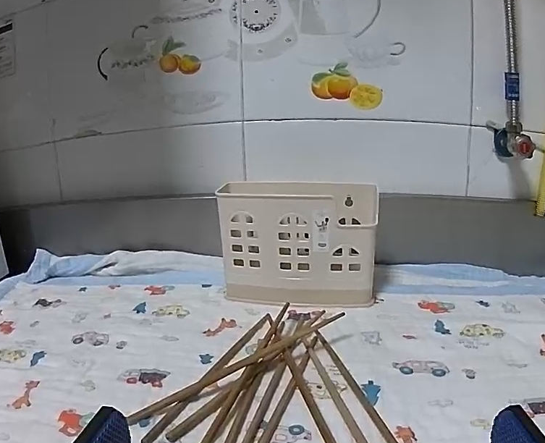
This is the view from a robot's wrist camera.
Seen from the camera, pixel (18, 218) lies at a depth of 28 inches.
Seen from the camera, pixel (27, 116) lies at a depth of 27 inches.
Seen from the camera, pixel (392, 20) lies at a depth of 22 inches.
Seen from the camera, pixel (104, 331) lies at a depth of 20 inches.
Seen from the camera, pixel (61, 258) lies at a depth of 27 inches.
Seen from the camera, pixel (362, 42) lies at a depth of 23 inches.
